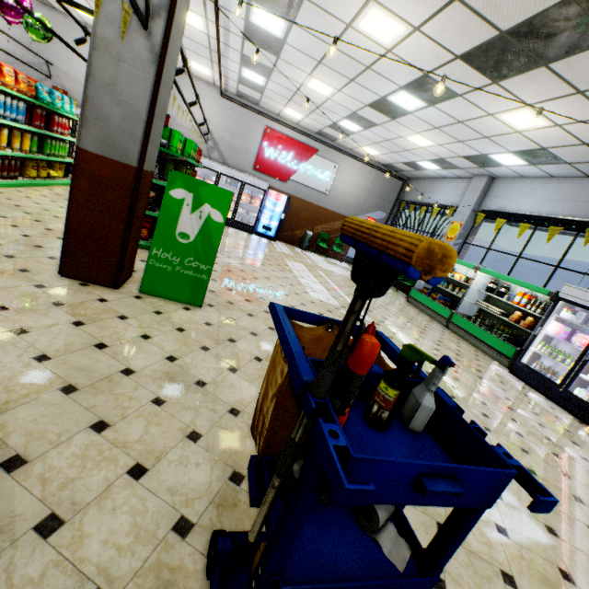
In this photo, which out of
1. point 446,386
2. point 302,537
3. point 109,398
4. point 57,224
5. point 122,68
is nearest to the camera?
point 302,537

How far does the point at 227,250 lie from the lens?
837cm

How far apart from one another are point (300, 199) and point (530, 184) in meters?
8.59

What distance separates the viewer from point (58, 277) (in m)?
3.63

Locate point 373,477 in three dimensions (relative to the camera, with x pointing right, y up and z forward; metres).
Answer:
(0.22, -0.51, 0.82)

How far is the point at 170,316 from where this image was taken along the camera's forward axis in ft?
12.2

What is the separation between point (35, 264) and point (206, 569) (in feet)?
13.2

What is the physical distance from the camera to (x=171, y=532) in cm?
157

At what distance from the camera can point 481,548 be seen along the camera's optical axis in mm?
2166

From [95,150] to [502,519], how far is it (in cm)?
539

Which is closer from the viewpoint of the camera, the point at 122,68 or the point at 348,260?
the point at 122,68

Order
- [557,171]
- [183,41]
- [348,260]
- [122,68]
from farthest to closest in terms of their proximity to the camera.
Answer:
[348,260], [183,41], [557,171], [122,68]

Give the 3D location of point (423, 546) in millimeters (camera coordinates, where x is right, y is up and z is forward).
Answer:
(885, -1723, 2016)

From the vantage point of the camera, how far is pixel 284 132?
12.8m

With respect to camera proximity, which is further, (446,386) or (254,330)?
(446,386)

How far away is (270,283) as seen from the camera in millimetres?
6734

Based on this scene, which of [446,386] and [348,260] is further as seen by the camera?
[348,260]

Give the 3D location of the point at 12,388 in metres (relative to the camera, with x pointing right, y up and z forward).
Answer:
(-1.93, -0.65, 2.02)

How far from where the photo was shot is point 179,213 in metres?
3.96

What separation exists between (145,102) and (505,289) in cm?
928

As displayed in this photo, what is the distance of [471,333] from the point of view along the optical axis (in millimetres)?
8164

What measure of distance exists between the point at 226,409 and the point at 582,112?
7.50 m

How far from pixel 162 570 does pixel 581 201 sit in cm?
1063
